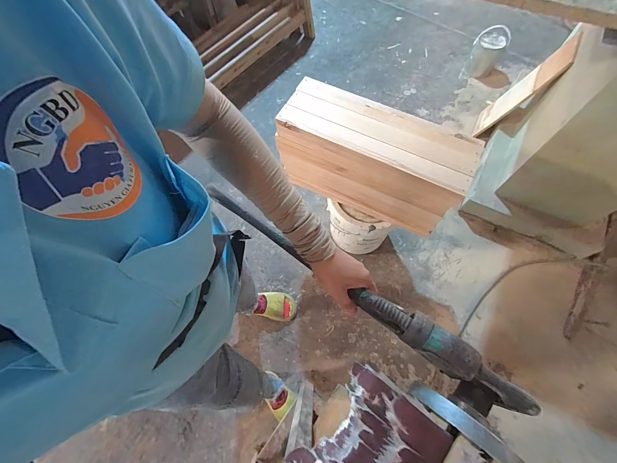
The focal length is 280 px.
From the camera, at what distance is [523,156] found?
1.218 m

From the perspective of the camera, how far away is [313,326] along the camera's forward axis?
1238mm

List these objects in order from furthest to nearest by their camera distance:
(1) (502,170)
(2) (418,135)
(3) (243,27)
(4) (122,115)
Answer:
1. (3) (243,27)
2. (1) (502,170)
3. (2) (418,135)
4. (4) (122,115)

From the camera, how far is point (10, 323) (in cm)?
12.7

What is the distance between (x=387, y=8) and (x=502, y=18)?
31.42 inches

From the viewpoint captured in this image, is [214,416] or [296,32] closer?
[214,416]

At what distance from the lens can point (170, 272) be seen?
21.4 centimetres

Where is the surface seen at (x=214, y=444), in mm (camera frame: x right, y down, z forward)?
(-359, 817, 1085)

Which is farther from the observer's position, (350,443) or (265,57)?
(265,57)

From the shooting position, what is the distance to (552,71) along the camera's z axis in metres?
1.187

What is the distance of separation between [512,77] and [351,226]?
68.47 inches

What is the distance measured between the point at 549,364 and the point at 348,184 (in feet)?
3.632

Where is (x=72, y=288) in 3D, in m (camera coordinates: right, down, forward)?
(-0.122, 0.030, 0.147)

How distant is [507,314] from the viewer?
123.7 cm

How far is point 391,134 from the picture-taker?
762 mm

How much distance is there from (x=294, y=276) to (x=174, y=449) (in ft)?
2.636

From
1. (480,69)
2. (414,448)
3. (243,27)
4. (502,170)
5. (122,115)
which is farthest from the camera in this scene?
(243,27)

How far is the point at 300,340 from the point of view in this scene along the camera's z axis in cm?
121.6

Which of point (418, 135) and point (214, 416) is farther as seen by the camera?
point (214, 416)

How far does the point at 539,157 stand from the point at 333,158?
2.721 feet

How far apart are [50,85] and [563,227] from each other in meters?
1.598

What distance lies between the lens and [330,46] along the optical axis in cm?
202.8

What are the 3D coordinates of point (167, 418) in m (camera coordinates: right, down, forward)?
(-0.564, 0.746, 1.130)
